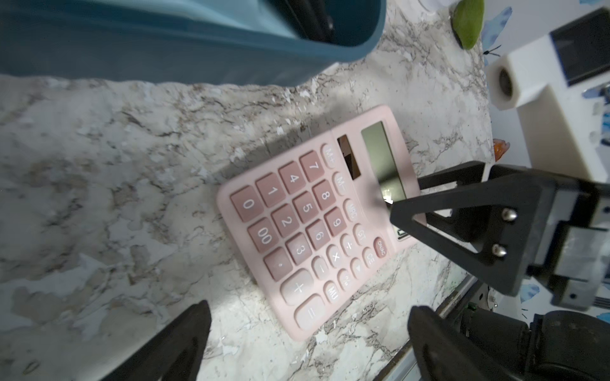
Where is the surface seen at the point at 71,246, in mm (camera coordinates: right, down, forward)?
(-108, 22, 98)

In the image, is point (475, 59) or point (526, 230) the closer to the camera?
point (526, 230)

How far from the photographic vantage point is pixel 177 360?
81 mm

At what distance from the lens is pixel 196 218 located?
127 millimetres

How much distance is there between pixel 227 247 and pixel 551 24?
63.1 centimetres

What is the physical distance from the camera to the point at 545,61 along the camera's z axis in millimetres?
107

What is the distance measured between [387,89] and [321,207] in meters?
0.171

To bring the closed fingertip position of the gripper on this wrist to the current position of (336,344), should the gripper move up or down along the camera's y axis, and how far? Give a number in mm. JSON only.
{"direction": "down", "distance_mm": 71}

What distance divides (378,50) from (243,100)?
6.86 inches

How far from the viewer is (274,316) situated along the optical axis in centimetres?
15.3

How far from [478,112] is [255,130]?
1.477 ft

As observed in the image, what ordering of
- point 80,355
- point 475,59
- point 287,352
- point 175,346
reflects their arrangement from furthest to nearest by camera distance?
1. point 475,59
2. point 287,352
3. point 80,355
4. point 175,346

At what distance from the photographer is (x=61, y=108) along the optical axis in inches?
3.84

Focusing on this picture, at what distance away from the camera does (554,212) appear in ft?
0.334

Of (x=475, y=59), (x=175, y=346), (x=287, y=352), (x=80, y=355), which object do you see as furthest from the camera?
(x=475, y=59)

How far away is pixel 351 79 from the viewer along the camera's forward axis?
20.9 cm

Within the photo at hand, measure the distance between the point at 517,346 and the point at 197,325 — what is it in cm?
34.2

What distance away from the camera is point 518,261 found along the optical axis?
0.107 metres

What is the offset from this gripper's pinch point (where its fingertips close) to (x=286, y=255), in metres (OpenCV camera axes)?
(-0.014, -0.013, 0.043)

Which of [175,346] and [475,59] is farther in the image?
[475,59]

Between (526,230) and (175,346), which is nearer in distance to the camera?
(175,346)

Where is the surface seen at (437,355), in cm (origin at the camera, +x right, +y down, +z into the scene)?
(4.5, 5.3, 7.4)

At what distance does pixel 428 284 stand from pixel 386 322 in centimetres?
9.0

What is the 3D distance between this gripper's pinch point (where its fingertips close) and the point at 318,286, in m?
0.054

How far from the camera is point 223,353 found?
13.3cm

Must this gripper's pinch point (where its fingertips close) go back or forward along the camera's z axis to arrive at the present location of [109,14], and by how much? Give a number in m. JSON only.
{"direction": "back", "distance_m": 0.034}

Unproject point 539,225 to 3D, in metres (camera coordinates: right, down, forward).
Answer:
(0.111, 0.014, 0.102)
